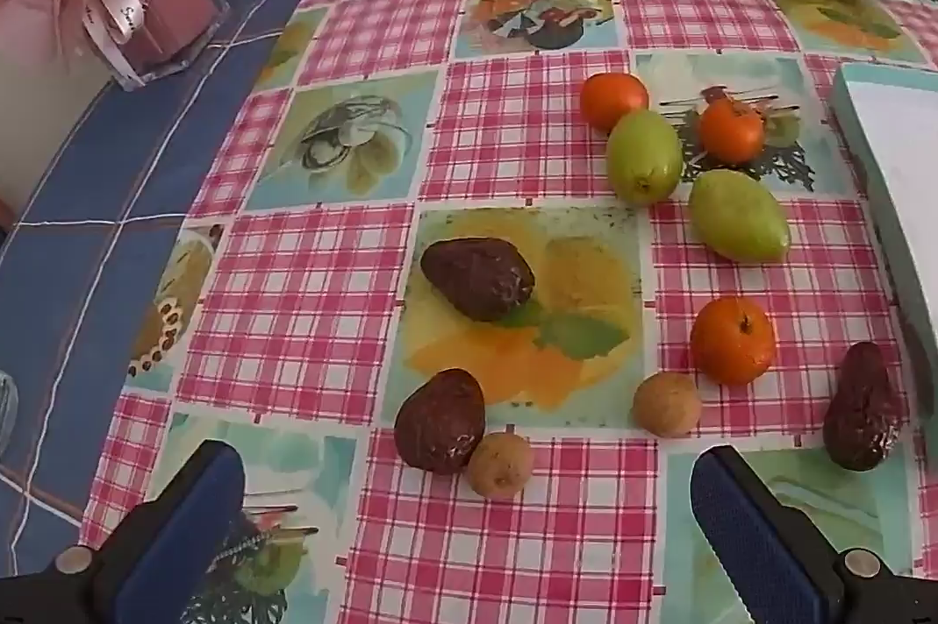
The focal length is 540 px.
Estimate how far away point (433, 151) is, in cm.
31.3
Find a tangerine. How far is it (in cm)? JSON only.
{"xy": [733, 336], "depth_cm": 18.8}
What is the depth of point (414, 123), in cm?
32.9
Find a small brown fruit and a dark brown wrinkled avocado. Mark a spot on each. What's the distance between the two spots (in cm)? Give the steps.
Small brown fruit: at (499, 467), depth ≈ 19.0 cm
Dark brown wrinkled avocado: at (485, 277), depth ≈ 22.5 cm
Difference in the image plane ≈ 7.0 cm
Depth difference = 22.5 - 19.0 = 3.5 cm
Distance = sqrt(difference in the image plane^2 + depth difference^2) = sqrt(7.0^2 + 3.5^2) = 7.8 cm
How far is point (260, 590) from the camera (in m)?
0.200
